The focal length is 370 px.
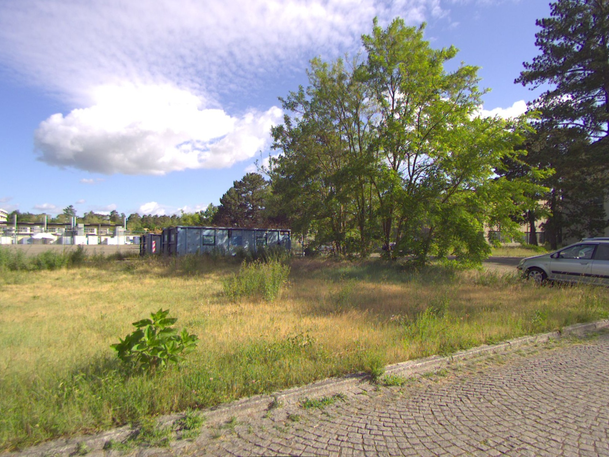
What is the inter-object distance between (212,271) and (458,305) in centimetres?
835

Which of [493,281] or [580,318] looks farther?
[493,281]

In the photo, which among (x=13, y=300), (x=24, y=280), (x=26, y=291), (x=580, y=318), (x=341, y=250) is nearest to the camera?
(x=580, y=318)

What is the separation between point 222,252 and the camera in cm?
1744

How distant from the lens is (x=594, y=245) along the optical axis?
11304mm

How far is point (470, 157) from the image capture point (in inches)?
507

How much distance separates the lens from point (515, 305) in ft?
26.9

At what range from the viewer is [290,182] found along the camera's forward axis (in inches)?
643

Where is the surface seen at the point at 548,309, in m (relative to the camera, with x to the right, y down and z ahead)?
(4.86, 1.54, 7.76)

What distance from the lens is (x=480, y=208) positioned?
13.7m

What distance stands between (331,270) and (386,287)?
10.5 feet

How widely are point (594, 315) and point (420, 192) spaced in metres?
7.30

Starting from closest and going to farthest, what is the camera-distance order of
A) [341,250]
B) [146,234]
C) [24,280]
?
[24,280]
[341,250]
[146,234]

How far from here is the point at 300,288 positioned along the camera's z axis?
1000cm

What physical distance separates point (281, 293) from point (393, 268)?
575 centimetres

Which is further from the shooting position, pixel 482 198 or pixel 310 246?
pixel 310 246

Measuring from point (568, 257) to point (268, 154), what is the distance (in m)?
14.3

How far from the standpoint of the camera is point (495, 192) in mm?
12913

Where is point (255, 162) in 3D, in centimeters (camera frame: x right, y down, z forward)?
(-281, -358, 2104)

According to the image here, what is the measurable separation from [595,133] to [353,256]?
23177 millimetres

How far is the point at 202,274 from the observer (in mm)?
12809

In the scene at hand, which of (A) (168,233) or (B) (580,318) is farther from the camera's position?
(A) (168,233)

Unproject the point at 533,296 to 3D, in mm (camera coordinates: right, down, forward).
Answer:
(5276, 1506, 8960)
